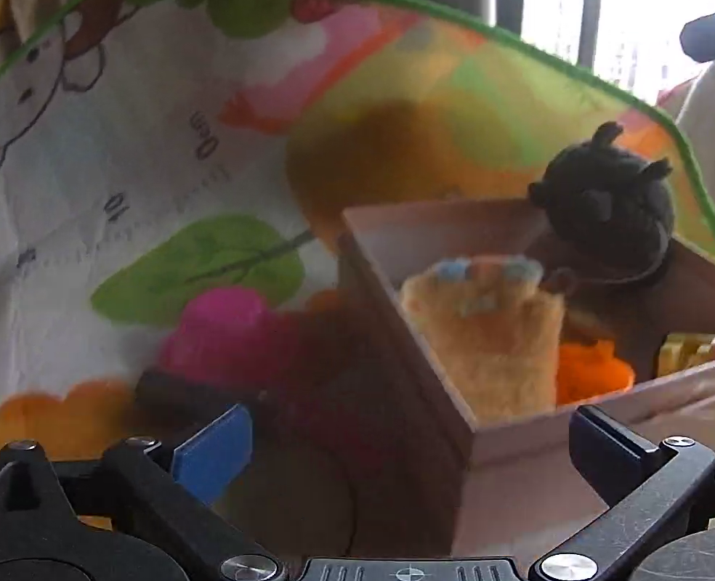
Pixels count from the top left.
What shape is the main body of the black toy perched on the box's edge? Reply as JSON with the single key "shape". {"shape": "round"}
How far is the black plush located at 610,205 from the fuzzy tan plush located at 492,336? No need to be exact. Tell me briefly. ~10 centimetres
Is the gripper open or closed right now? The gripper is open, with its two jaws spread wide apart.
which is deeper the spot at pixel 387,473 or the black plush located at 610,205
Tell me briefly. My answer is the black plush located at 610,205.
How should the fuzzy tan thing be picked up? Gently squeeze its sides and lift upward.
